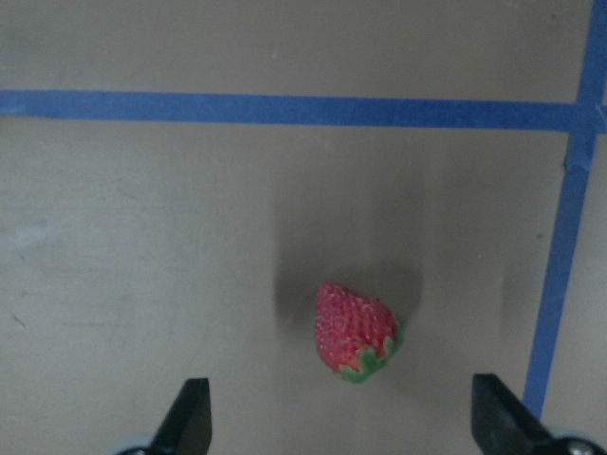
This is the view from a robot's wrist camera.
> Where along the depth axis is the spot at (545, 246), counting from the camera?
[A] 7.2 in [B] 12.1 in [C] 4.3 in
[A]
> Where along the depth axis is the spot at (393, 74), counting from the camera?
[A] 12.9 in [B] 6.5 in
[B]
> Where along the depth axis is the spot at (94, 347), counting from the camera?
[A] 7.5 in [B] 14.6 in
[A]
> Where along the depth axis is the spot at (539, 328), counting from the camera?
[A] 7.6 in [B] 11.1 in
[A]
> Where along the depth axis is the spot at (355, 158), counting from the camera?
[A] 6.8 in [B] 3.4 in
[A]
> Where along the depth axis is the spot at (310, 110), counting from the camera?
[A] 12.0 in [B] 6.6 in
[B]
